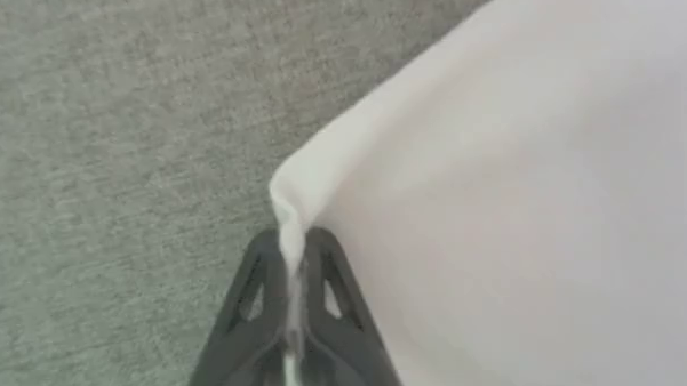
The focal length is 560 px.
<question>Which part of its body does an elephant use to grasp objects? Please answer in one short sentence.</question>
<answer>An elephant uses its trunk to grasp objects.</answer>
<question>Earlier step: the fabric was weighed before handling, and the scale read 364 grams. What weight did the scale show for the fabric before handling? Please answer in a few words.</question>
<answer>364 grams</answer>
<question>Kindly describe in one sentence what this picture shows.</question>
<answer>A dark two-fingered gripper is positioned at the edge of a piece of white fabric lying on a grey textured surface.</answer>
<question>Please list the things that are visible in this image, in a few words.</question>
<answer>White cloth, dark gripper fingers, grey textured surface</answer>
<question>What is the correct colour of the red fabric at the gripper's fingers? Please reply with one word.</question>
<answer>White</answer>
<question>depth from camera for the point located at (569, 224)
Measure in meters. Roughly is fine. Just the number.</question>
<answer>0.12</answer>
